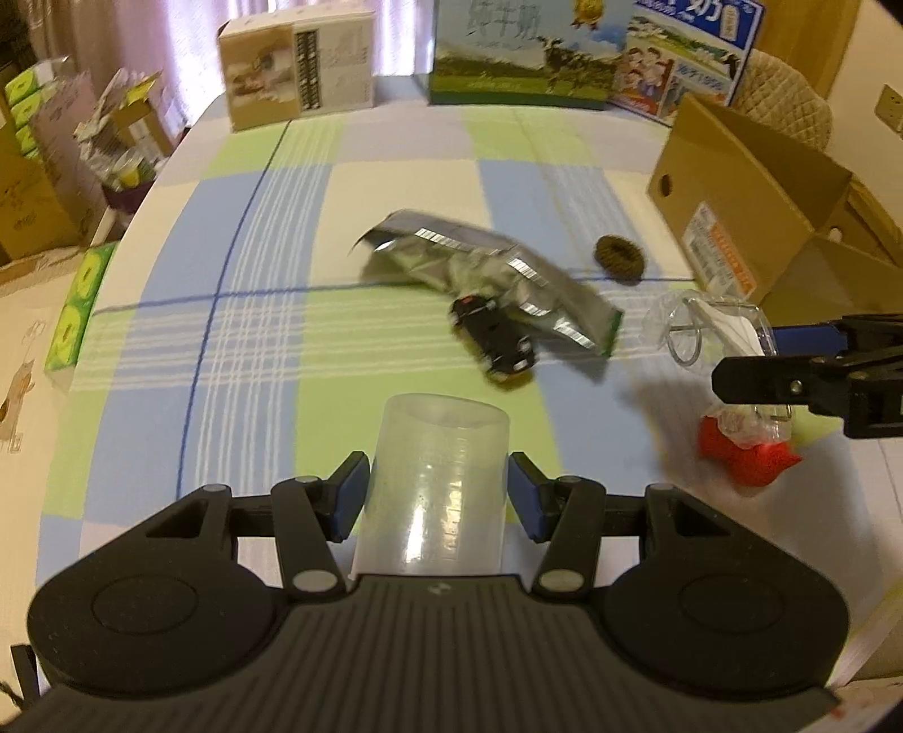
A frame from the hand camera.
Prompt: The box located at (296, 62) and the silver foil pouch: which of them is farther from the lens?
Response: box

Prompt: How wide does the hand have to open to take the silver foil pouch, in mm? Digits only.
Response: 41

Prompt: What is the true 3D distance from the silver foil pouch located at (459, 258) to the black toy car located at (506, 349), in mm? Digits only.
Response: 64

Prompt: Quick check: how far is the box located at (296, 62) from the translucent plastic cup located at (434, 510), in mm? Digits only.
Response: 487

